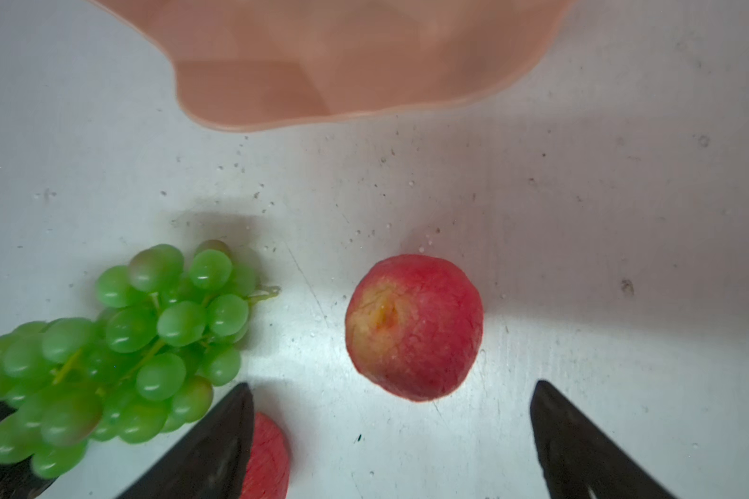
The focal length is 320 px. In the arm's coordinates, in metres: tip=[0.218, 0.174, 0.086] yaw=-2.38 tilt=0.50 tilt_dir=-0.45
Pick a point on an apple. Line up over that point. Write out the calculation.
Apple: pixel (416, 310)
Spot straight below the gripper: (396, 365)
Offset right in the image: about 0.006 m
Offset up in the image: about 0.018 m
Image right, in the arm's axes = (cos(yaw), sin(yaw)) = (cos(-2.38), sin(-2.38)) = (-0.724, -0.690)
Image up, in the arm's axes = (-sin(yaw), cos(yaw)) = (0.690, -0.724)
Move = offset right * image right + offset up * image up = 0.006 * (-0.724, -0.690) + 0.018 * (0.690, -0.724) = (0.008, -0.017) m
New position = tip + move = (0.218, 0.174) + (0.008, -0.017) = (0.226, 0.157) m
Distance to move = sqrt(0.008^2 + (-0.017)^2) = 0.019 m
Already lined up (within 0.02 m)? 0.019 < 0.02, so yes
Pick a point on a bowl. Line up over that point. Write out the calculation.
Bowl: pixel (302, 28)
Spot straight below the gripper: (396, 365)
Offset right in the image: about -0.052 m
Offset up in the image: about 0.135 m
Image right, in the arm's axes = (cos(yaw), sin(yaw)) = (cos(-2.38), sin(-2.38)) = (-0.724, -0.690)
Image up, in the arm's axes = (-sin(yaw), cos(yaw)) = (0.690, -0.724)
Move = offset right * image right + offset up * image up = -0.052 * (-0.724, -0.690) + 0.135 * (0.690, -0.724) = (0.131, -0.062) m
New position = tip + move = (0.218, 0.174) + (0.131, -0.062) = (0.349, 0.112) m
Distance to move = sqrt(0.131^2 + (-0.062)^2) = 0.145 m
Already lined up (within 0.02 m)? 0.145 >= 0.02, so no
